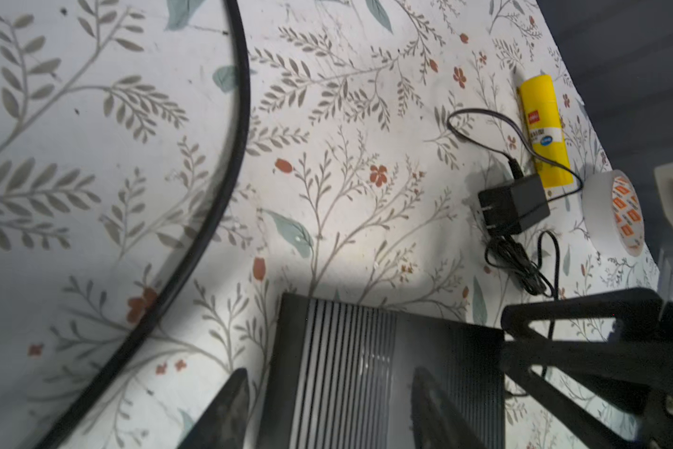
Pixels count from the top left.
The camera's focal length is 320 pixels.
To bring the black adapter and the gripper together by moving only the black adapter, which way should it go in the camera view: left or right?
left
For someone standing behind the camera and looking the same way, is the black adapter to their right or left?
right
